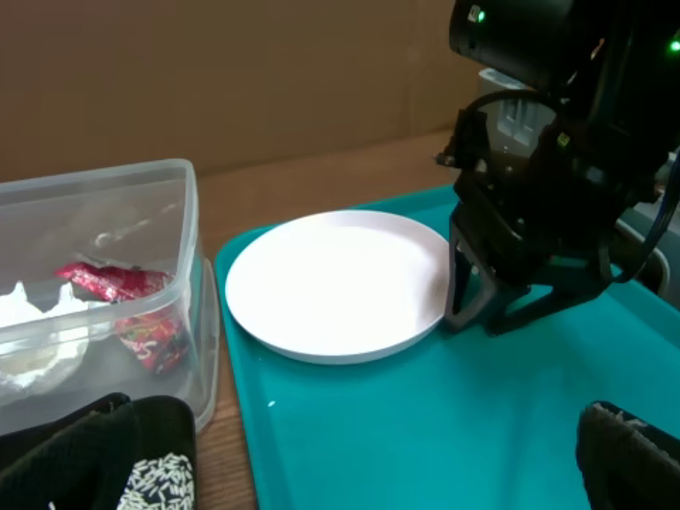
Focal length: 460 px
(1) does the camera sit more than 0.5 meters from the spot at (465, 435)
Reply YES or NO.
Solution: NO
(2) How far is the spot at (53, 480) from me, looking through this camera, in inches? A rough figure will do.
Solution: Looks like 3 inches.
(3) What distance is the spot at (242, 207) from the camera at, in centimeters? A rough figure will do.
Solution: Roughly 52 centimeters from the viewpoint.
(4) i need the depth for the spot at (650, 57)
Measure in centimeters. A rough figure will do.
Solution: Depth: 19 centimeters.
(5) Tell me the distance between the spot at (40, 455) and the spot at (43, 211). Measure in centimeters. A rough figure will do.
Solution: The distance is about 35 centimeters.
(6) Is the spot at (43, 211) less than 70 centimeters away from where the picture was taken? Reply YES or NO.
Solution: YES
